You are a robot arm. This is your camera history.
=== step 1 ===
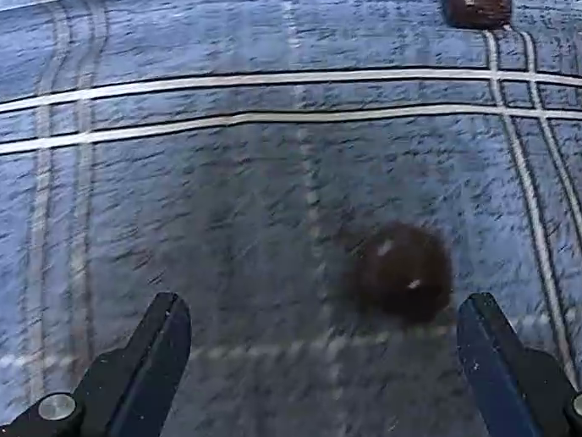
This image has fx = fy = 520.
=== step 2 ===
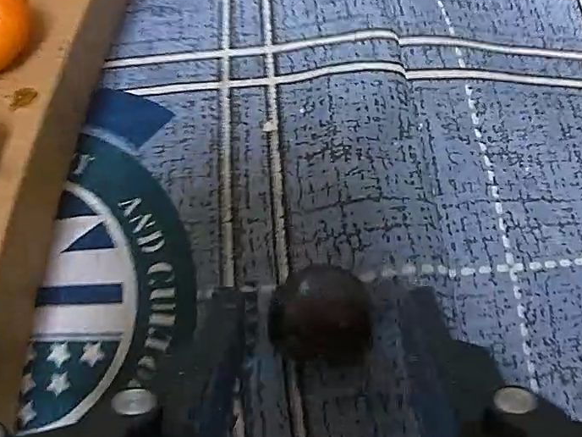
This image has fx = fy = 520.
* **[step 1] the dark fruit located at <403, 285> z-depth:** 12.7cm
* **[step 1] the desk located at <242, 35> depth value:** 17.4cm
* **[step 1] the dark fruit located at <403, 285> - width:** 2.7cm
